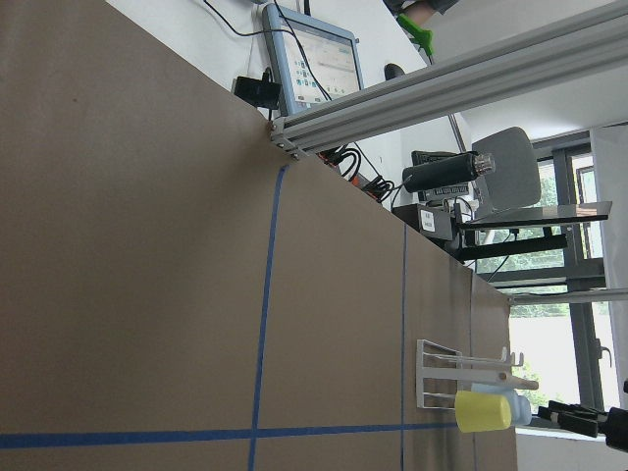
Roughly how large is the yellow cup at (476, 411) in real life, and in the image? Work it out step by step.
Physical size ~ 9.6 cm
Endpoints: (455, 411), (510, 411)
Apparent size = 510 - 455 = 55 px
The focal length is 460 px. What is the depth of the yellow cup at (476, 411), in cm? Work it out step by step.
Distance = focal length * physical size / apparent size = 460 * 9.6 / 55 = 80.3 cm
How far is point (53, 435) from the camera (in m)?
0.361
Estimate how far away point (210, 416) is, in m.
0.489
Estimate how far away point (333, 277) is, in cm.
71.5
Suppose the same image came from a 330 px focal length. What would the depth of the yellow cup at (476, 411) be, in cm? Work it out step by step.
Distance = focal length * physical size / apparent size = 330 * 9.6 / 55 = 57.6 cm
